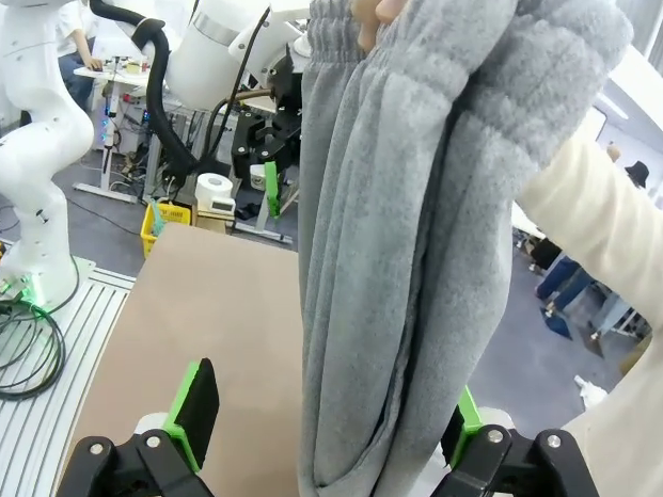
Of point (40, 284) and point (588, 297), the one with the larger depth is point (588, 297).
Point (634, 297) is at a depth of 0.36 m.
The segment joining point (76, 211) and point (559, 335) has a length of 3.73 m.
